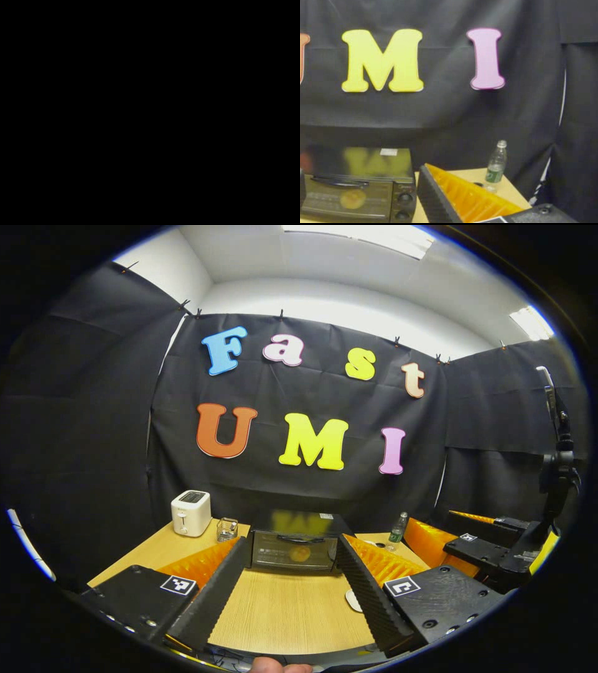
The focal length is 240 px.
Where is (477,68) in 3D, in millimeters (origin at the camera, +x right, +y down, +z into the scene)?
(134, -211, 1034)

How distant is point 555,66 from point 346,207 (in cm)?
114.6

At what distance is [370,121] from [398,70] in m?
0.280

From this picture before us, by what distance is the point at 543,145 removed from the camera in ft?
3.779

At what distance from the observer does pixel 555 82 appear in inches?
44.23

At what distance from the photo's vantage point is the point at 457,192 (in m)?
0.125

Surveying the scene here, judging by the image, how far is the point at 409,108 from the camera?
999 millimetres

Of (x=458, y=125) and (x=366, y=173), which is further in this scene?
(x=458, y=125)

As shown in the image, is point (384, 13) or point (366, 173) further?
point (384, 13)

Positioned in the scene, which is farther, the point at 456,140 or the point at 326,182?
the point at 456,140

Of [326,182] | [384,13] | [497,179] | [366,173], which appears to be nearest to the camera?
[326,182]

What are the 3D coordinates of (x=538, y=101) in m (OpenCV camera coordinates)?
(0.462, -0.037, 1.113)

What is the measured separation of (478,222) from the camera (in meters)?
0.091

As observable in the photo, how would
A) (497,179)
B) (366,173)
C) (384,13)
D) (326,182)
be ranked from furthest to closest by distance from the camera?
(384,13) → (497,179) → (366,173) → (326,182)

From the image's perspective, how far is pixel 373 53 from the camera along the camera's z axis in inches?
36.81

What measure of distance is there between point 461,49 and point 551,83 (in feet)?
1.724

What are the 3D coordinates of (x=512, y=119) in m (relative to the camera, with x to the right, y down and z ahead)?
(0.315, 0.049, 1.104)

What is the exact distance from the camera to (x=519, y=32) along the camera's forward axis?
3.485 ft

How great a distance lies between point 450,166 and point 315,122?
0.659m

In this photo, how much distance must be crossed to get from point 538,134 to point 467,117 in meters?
0.412

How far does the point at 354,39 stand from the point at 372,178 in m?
0.705

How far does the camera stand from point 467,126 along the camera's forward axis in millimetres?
1064

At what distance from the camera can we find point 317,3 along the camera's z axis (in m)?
0.797
